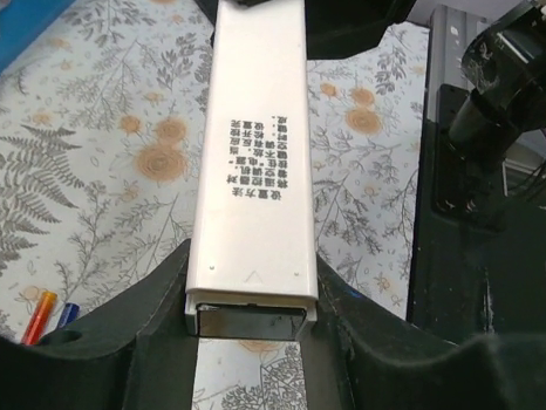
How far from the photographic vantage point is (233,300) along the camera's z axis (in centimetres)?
10.1

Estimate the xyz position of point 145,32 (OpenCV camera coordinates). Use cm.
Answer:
(-14.6, -19.9, 51.9)

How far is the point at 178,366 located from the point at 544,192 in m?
0.48

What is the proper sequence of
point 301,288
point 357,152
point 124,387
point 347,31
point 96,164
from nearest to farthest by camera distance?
point 124,387 → point 301,288 → point 347,31 → point 96,164 → point 357,152

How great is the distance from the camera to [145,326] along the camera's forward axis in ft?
0.27

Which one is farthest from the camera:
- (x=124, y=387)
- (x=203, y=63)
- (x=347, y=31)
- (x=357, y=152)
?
(x=203, y=63)

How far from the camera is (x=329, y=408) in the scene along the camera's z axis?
0.09 m

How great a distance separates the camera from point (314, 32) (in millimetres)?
185

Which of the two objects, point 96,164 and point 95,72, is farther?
point 95,72

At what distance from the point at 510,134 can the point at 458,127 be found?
0.05 m

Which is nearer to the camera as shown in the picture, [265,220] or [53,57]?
[265,220]

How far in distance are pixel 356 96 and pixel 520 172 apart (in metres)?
0.19

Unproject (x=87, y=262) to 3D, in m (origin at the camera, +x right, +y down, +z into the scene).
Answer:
(-0.140, 0.044, 0.340)

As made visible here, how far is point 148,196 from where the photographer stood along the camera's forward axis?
0.39 meters

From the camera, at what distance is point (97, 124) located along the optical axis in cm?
42.3

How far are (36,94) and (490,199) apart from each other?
0.45m

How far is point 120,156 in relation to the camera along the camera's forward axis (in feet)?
1.33

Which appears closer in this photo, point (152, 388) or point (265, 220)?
point (152, 388)

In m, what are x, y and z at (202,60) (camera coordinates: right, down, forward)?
(-0.079, -0.161, 0.506)

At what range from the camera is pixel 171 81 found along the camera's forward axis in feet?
1.56

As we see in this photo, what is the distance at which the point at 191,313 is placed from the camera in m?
0.10

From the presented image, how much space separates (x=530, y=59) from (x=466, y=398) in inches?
15.81

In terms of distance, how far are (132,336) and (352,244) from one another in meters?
0.33
